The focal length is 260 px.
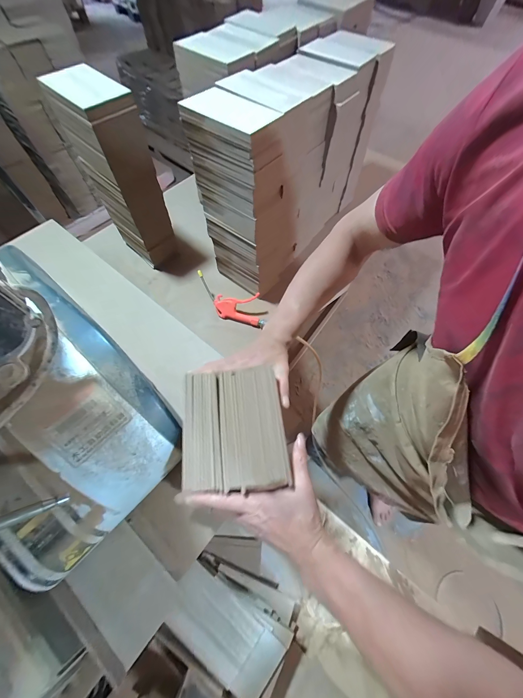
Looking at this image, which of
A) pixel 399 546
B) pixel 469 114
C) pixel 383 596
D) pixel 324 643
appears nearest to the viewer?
pixel 469 114

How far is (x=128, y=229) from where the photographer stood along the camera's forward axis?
71.1 centimetres

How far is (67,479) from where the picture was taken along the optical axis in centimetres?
29.7

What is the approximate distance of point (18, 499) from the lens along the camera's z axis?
0.317 metres

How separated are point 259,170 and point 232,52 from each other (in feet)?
1.818

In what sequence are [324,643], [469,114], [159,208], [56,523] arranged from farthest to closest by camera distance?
[159,208]
[324,643]
[56,523]
[469,114]

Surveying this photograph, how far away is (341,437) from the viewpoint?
0.754m

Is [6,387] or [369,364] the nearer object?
[6,387]

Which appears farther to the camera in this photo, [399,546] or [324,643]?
[399,546]

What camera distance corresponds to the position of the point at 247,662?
42.4 cm

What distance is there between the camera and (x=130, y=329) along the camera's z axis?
525 millimetres

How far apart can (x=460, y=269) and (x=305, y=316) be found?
246 millimetres

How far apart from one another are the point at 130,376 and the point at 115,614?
31.8 cm

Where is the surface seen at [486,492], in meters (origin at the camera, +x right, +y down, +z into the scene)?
(0.249, 0.159, 0.286)

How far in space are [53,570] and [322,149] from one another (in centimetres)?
91.8

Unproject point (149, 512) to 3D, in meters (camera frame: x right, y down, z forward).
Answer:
(-0.171, 0.250, 0.393)

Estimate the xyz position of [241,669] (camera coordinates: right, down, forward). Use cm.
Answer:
(-3.3, 52.5, 42.2)

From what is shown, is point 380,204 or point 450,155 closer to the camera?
point 450,155

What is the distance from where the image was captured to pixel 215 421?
0.366 m

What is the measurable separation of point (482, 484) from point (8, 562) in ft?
1.780

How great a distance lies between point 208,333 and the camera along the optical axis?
689mm

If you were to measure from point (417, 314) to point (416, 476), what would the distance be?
1.436 meters

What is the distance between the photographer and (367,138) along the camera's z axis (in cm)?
81.3
